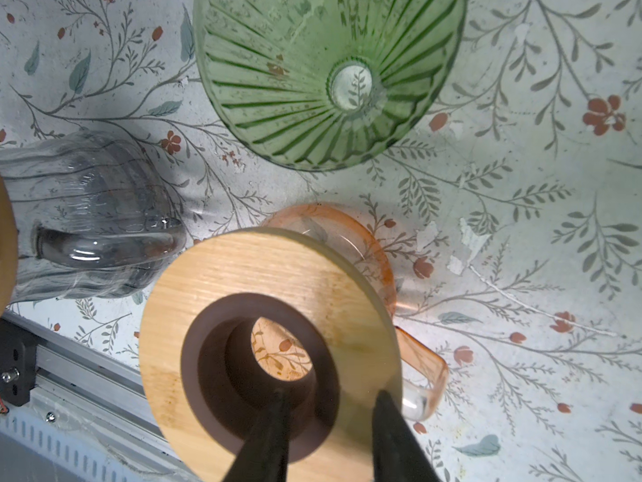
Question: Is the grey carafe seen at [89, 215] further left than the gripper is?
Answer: yes

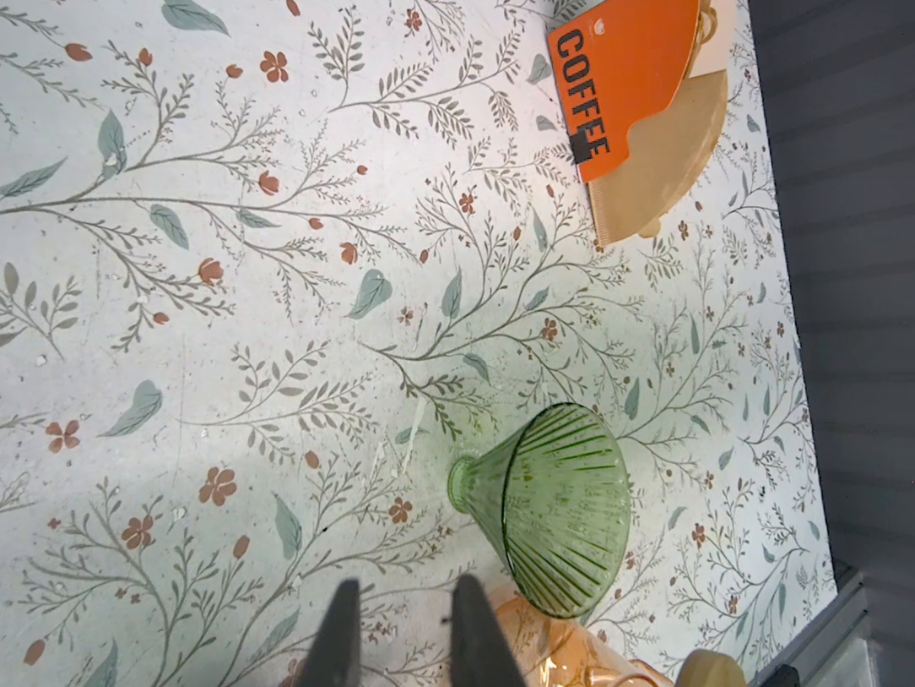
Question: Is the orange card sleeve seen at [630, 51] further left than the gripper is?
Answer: no

